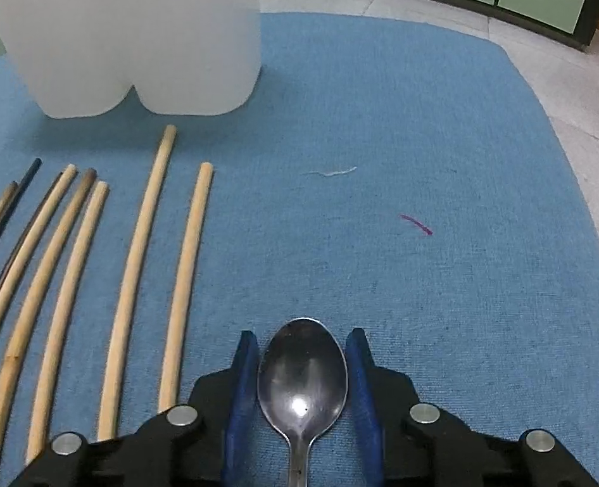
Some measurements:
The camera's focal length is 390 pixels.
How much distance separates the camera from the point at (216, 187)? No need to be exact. 16 centimeters.
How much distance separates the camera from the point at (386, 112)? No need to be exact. 19 centimeters.
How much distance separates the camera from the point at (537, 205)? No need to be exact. 16 centimeters.
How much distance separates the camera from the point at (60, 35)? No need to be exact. 14 centimeters.
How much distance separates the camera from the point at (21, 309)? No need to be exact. 13 centimeters.
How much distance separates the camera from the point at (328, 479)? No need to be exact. 10 centimeters.
